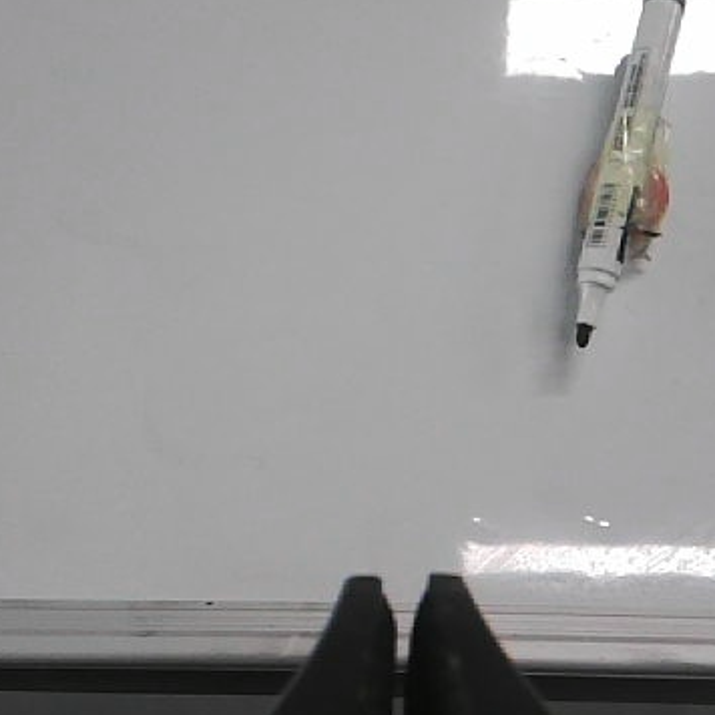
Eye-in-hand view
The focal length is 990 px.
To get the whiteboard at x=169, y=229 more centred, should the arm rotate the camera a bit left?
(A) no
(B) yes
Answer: (B) yes
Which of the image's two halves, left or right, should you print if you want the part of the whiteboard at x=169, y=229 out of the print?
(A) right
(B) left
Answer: (A) right
